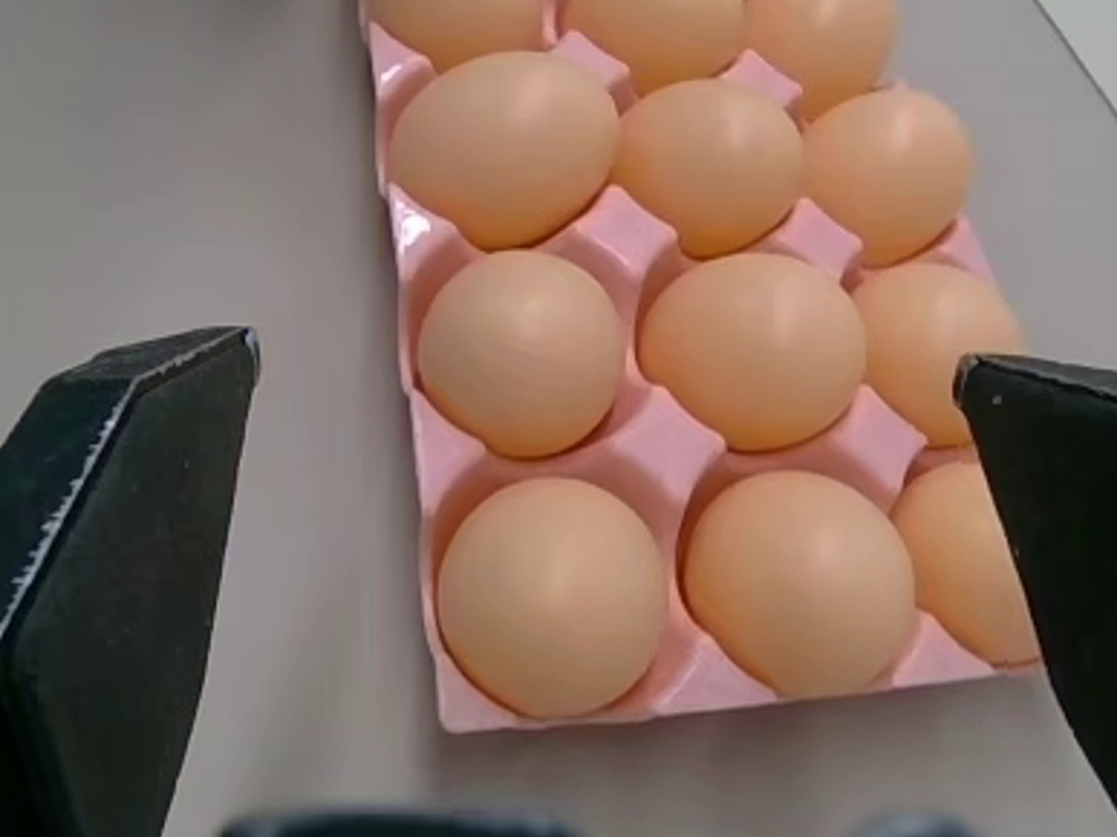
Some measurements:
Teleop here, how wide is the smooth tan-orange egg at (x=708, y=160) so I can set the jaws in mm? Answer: 39 millimeters.
